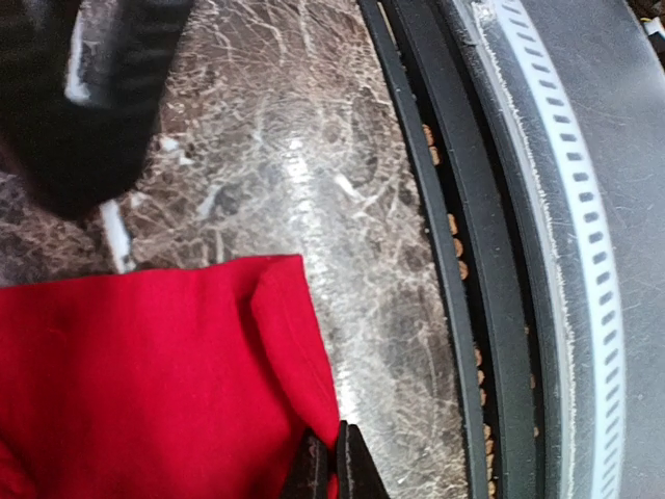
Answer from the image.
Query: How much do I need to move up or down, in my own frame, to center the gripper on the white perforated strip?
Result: 7.3 cm up
